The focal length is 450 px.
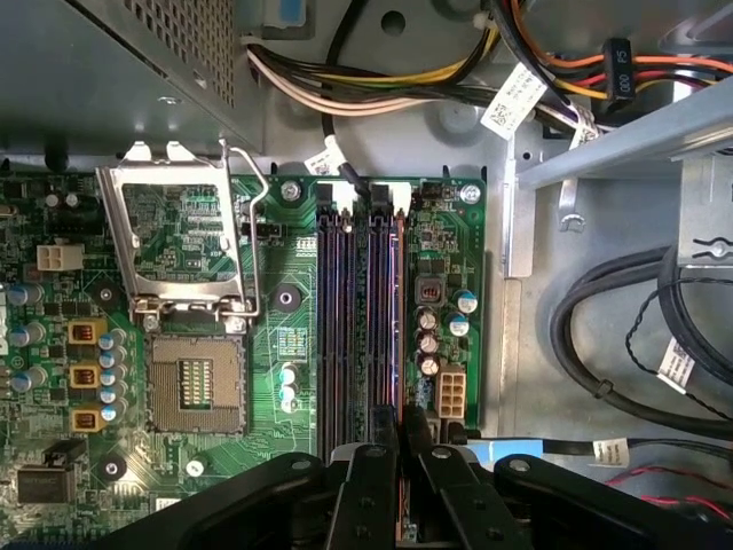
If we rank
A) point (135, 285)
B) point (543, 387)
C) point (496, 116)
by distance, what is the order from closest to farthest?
point (496, 116)
point (135, 285)
point (543, 387)

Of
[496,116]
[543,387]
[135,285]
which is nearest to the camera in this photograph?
[496,116]

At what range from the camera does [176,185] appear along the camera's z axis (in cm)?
18.3

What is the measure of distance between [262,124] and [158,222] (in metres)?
0.059

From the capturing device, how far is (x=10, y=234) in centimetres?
18.5

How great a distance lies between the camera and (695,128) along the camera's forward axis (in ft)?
0.273

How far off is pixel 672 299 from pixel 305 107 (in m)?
0.164

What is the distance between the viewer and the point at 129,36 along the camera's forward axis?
0.278 feet

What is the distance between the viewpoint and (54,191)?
0.182 meters

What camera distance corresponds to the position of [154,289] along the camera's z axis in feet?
0.592

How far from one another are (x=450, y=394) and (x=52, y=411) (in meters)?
0.169

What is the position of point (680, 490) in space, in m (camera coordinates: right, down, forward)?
(0.143, 0.096, 0.204)

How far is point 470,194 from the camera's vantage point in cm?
18.2

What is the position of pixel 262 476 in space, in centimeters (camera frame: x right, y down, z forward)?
(-2.3, 4.3, 9.8)

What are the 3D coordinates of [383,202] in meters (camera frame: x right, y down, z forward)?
(0.006, -0.028, 0.164)

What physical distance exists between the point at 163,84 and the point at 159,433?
0.148m

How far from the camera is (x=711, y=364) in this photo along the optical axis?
16.8 cm

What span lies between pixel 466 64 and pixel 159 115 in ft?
0.367

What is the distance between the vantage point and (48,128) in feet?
0.484

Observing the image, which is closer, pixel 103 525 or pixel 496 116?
pixel 496 116

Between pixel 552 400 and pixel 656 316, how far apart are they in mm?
60

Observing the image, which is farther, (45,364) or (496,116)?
(45,364)

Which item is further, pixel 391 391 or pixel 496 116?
pixel 391 391
